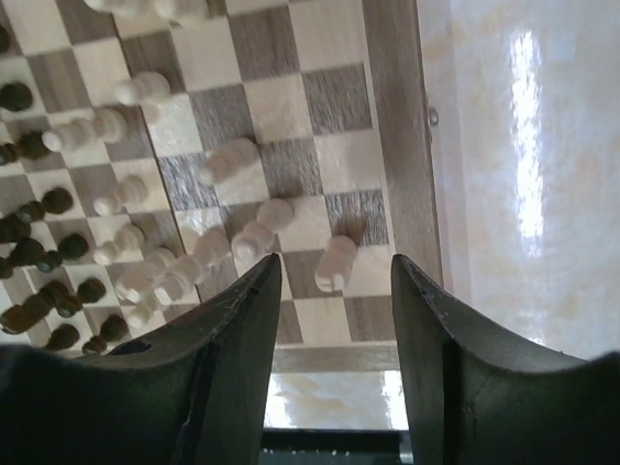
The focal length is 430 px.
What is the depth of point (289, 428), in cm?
32.4
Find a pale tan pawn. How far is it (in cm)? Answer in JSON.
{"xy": [107, 126], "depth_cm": 21.5}
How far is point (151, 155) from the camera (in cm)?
23.1
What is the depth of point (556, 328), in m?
0.26
